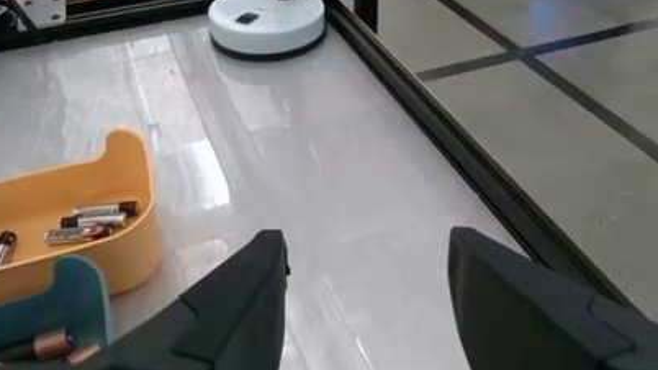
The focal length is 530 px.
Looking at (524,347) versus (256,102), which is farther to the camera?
(256,102)

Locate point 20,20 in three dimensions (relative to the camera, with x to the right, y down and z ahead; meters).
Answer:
(-0.346, -0.184, 0.577)

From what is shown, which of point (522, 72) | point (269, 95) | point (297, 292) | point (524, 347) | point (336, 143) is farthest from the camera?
point (522, 72)

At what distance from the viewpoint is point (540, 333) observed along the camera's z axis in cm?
7.1

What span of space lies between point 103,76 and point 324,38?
0.23 meters

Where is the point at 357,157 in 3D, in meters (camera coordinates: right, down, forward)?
(0.023, -0.022, 0.427)

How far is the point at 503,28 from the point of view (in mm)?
2374

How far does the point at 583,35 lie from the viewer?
2.32m

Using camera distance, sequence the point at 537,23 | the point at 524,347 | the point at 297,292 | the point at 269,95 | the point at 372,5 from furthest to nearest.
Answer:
the point at 537,23 > the point at 372,5 > the point at 269,95 > the point at 297,292 > the point at 524,347

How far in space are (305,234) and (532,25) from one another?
236.1 centimetres

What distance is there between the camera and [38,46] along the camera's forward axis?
0.58m

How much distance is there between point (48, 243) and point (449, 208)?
0.913 feet

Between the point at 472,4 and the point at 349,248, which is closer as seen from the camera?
the point at 349,248

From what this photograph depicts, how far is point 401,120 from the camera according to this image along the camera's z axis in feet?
1.52

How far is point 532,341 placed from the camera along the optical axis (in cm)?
7.4

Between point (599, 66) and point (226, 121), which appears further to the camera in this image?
point (599, 66)

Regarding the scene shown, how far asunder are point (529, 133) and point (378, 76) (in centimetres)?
143.4

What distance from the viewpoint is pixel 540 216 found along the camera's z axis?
14.05 inches

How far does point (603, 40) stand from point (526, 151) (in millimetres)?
925

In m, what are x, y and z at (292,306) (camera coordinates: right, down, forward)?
(-0.023, 0.074, 0.325)

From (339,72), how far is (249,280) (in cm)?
46.2

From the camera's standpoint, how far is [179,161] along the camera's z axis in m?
0.43

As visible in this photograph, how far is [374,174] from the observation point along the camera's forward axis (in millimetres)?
412
